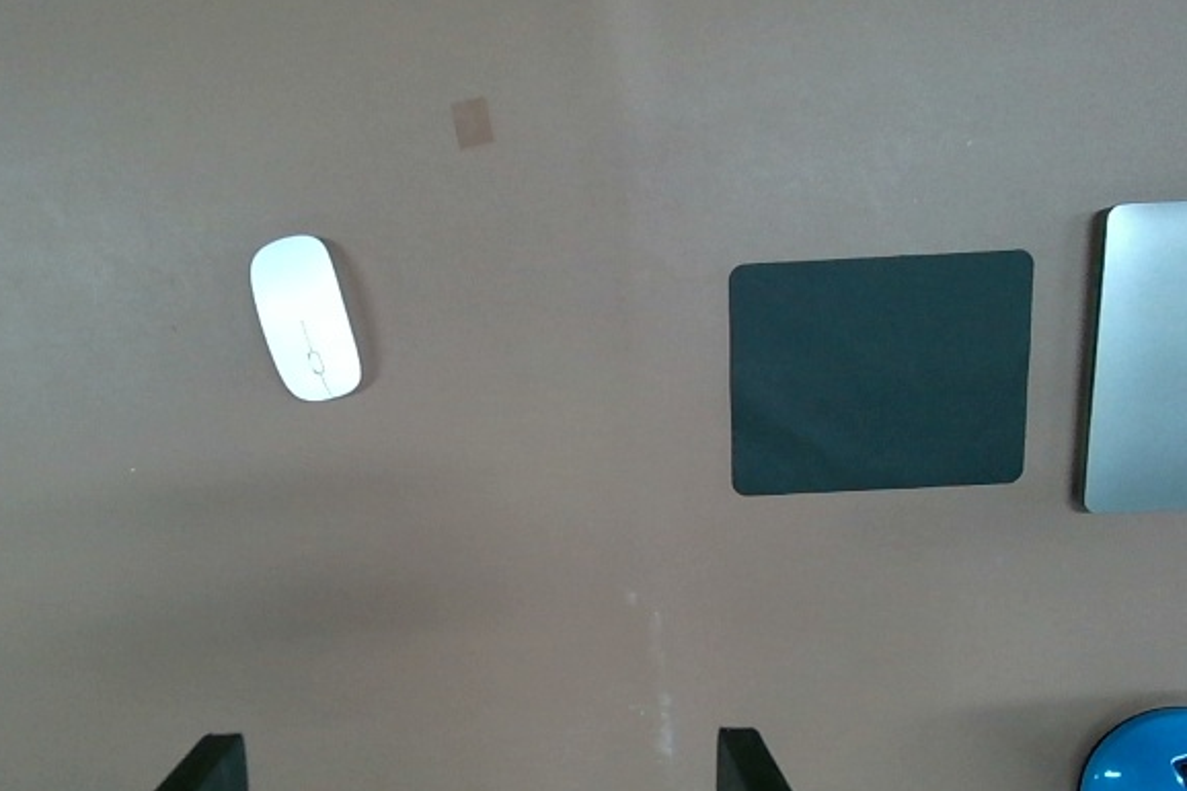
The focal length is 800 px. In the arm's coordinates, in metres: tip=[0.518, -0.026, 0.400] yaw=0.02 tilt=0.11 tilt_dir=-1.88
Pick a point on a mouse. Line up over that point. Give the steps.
Mouse: at (307, 317)
Spot straight below the gripper: (541, 422)
Offset right in the picture ≈ -0.159 m
Offset up in the picture ≈ 0.077 m
Picture right, in the arm's axes = (cos(yaw), sin(yaw)) = (cos(0.02), sin(0.02)) = (1.000, 0.020)
Picture up, in the arm's axes = (-sin(yaw), cos(yaw)) = (-0.020, 1.000)
Move = offset right × picture right + offset up × picture up = -0.159 × (1.000, 0.020) + 0.077 × (-0.020, 1.000) = (-0.161, 0.074) m
Goal = tip + move = (0.518, -0.026) + (-0.161, 0.074) = (0.357, 0.048) m
Length of the move = √((-0.161)² + 0.074²) = 0.177 m
Lined up to begin with (within 0.02 m)? 0.177 ≥ 0.02, so no
